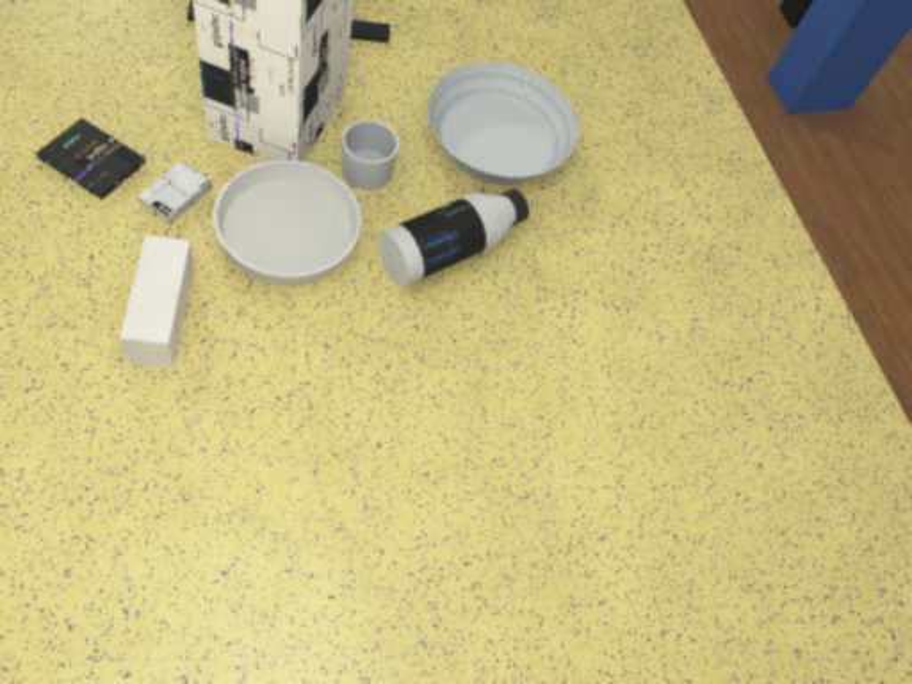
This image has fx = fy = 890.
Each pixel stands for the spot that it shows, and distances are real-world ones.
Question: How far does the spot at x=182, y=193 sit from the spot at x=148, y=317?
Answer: About 14.4cm

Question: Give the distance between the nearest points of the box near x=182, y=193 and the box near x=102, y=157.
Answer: About 2.6cm

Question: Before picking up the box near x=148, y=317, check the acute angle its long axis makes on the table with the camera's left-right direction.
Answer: About 89°

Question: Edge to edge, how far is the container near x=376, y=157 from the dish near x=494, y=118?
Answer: About 3.8cm

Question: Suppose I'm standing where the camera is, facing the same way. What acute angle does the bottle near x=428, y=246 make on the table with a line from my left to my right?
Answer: About 33°

